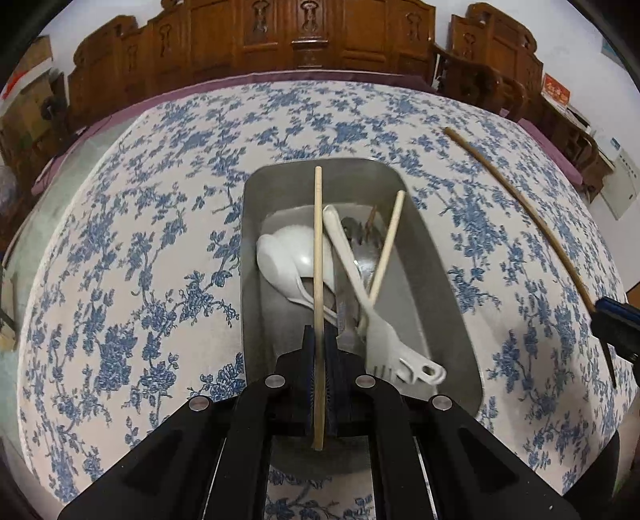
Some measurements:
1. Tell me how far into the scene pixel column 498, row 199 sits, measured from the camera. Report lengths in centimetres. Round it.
Pixel column 498, row 199 sits about 26 cm away.
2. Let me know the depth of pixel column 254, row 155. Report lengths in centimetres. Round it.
The camera is 27 cm from pixel column 254, row 155.
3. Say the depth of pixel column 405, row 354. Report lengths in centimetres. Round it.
I'd estimate 15 cm.
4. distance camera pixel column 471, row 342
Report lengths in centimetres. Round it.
12 cm or so.
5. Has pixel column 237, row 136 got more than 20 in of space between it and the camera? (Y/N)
N.
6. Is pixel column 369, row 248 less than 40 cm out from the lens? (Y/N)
Y.
